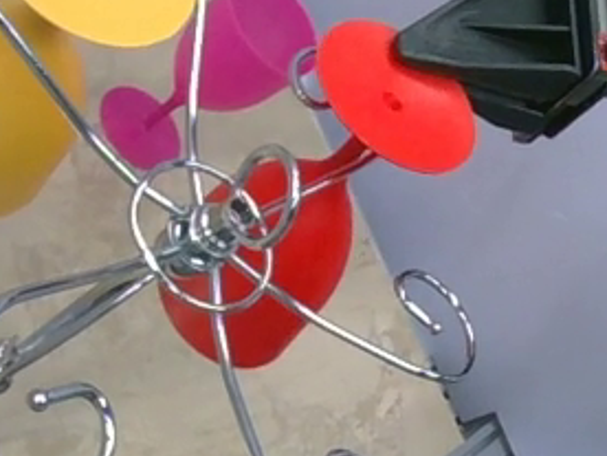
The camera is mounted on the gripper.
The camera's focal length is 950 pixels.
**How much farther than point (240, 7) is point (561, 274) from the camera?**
19.1 cm.

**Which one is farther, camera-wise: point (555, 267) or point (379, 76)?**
Point (555, 267).

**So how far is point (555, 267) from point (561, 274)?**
0.9 cm.

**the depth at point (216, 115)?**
86.3 cm.

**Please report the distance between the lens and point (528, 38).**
41.8 cm.

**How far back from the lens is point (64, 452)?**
62.2 cm.

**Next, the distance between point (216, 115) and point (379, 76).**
49.0 cm.

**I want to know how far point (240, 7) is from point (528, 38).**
32.1 cm.

